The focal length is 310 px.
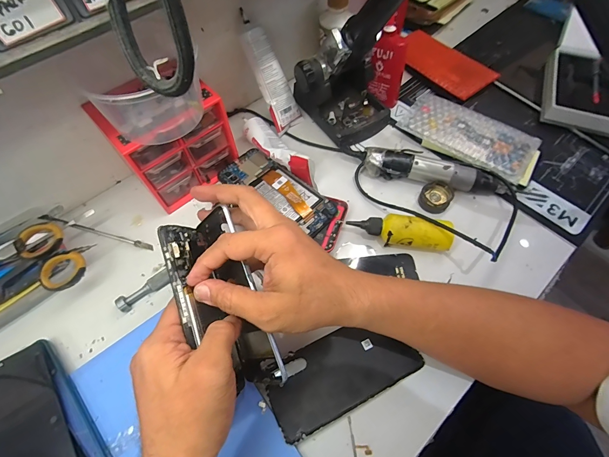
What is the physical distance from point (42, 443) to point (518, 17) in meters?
1.026

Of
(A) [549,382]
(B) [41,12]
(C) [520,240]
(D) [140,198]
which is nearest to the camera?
(B) [41,12]

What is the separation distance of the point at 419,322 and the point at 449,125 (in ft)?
1.043

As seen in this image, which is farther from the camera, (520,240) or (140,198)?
(140,198)

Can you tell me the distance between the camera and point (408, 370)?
319 millimetres

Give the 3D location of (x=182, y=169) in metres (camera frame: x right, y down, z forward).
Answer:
(-0.156, -0.075, 0.399)

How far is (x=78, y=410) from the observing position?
0.986ft

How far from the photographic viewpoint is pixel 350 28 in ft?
1.211

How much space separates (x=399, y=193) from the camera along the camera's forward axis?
1.401 ft

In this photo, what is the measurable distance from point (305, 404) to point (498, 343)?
0.182 metres

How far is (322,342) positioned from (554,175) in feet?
1.293

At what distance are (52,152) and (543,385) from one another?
0.584 metres

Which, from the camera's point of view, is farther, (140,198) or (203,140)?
(140,198)

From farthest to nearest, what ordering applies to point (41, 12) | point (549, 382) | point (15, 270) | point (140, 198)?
1. point (140, 198)
2. point (15, 270)
3. point (549, 382)
4. point (41, 12)

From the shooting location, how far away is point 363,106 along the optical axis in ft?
1.642

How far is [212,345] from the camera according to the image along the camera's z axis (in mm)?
215

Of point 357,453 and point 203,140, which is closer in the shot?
point 357,453

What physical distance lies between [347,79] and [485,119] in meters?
0.210

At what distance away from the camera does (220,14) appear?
0.396 m

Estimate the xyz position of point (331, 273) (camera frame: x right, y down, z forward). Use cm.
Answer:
(2.1, 3.5, 24.6)

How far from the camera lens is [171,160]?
0.369 metres

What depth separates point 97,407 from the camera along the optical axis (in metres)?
0.306

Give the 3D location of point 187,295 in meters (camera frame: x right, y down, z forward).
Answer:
(-0.095, 0.054, 0.253)
